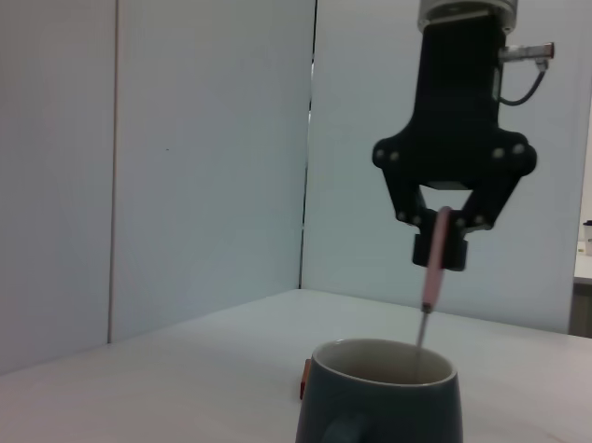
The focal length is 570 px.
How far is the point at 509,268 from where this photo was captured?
2.552ft

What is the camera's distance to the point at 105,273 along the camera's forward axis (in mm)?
577

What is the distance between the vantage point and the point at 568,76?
28.59 inches

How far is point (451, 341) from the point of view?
2.224 ft

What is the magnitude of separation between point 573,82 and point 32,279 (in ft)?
2.168

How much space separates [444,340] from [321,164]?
34.6 cm

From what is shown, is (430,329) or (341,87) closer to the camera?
(430,329)

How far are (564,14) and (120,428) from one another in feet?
2.269

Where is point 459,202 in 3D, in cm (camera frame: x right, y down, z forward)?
(22.9, -2.6, 80.0)

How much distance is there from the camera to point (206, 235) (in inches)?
27.83

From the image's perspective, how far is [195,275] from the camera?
0.699 meters

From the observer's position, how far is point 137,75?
1.914 ft

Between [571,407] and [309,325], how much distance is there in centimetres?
31.2

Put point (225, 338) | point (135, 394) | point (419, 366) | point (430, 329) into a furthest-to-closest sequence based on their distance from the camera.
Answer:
1. point (430, 329)
2. point (225, 338)
3. point (135, 394)
4. point (419, 366)

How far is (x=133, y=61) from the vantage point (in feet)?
1.892

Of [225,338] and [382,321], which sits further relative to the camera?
[382,321]

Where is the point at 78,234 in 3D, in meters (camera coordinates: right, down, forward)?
(-0.207, 0.012, 0.543)

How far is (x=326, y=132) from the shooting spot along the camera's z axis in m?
0.886

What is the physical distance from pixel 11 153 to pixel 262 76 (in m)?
0.382

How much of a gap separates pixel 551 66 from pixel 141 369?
24.00 inches

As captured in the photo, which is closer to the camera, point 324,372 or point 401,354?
point 324,372

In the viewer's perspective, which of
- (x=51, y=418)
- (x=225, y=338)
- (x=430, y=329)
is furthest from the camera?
(x=430, y=329)

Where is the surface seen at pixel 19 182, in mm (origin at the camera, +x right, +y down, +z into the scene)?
(-235, -33, 486)
